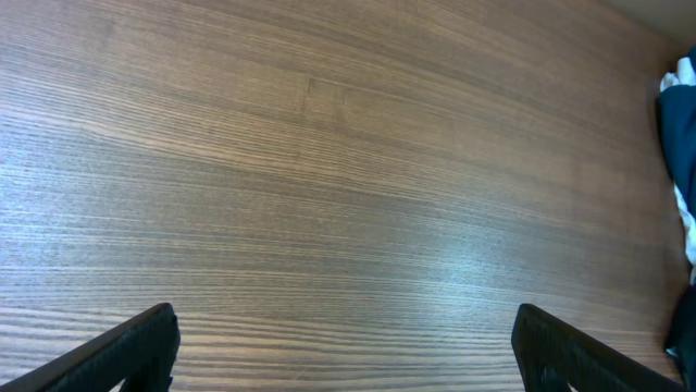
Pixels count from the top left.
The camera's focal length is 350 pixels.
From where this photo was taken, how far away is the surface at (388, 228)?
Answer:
0.340 m
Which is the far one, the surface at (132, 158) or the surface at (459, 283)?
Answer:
the surface at (459, 283)
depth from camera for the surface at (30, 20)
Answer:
0.258 m
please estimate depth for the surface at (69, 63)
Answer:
0.262 m
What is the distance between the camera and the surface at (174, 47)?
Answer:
0.293 m
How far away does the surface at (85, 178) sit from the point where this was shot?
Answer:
0.253 m
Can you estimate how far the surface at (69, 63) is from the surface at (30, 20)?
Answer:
0.039 m
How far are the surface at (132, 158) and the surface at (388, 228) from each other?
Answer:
0.224 m
